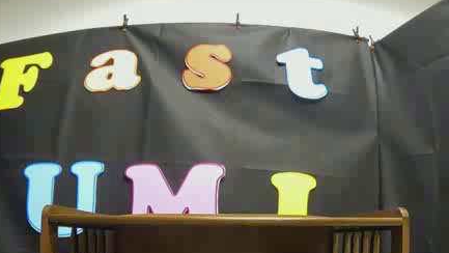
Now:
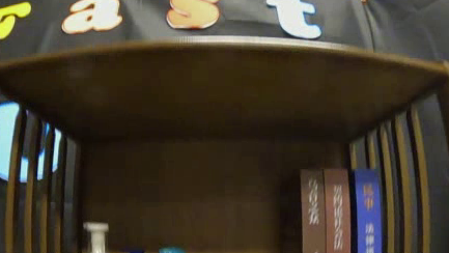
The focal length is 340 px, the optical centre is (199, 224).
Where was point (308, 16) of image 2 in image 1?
[316, 72]
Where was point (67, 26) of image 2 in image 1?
[89, 83]
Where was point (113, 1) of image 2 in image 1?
[131, 57]
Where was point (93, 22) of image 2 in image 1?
[114, 80]
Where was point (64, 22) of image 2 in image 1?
[86, 78]
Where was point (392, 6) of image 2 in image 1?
[398, 58]
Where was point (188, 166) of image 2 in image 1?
[201, 250]
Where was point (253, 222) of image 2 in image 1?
out of view
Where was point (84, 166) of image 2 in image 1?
[118, 247]
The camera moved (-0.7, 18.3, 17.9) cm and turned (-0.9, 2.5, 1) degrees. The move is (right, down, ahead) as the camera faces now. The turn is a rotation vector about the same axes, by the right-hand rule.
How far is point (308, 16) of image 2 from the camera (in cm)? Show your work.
In image 1: (316, 72)
Lens distortion: too large to triangulate
Depth ≈ 102.0 cm
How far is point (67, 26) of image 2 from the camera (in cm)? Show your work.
In image 1: (89, 83)
Lens distortion: too large to triangulate
Depth ≈ 97.4 cm
